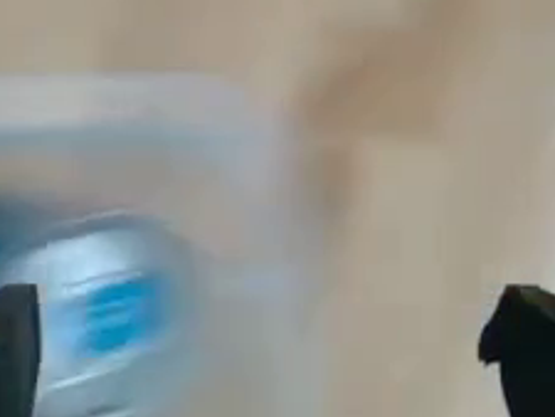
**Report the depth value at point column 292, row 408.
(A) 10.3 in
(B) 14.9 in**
(B)

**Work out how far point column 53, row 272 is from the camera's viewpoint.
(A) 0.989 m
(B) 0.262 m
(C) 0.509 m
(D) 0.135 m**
(B)

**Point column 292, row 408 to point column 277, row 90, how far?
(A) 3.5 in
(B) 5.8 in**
(B)

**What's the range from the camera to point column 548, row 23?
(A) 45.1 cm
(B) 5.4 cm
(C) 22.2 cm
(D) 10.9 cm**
(A)

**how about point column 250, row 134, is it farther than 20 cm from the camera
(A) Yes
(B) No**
(A)

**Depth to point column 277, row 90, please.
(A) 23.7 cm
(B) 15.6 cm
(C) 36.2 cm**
(C)

